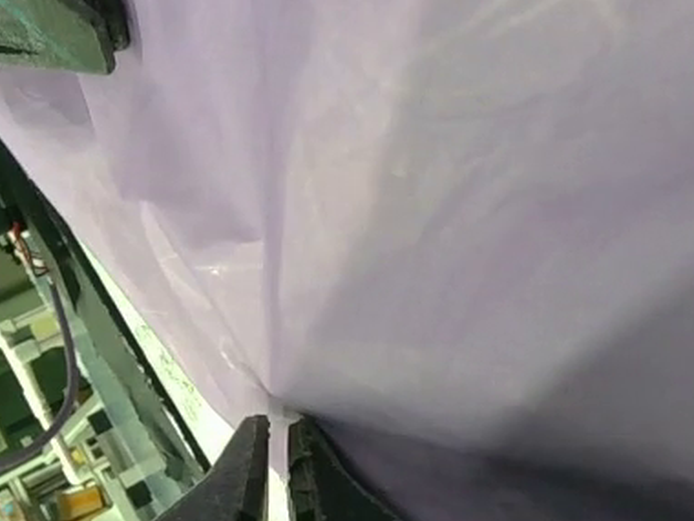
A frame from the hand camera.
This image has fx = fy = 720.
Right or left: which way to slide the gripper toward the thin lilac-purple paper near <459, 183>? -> right
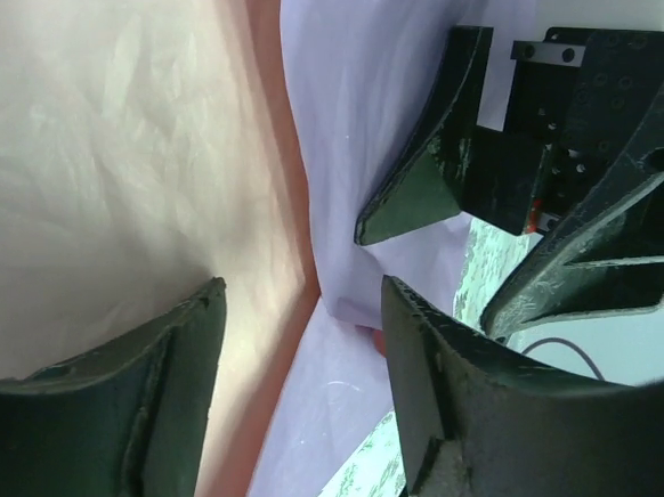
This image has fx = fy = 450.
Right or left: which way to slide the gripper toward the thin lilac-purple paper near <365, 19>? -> right
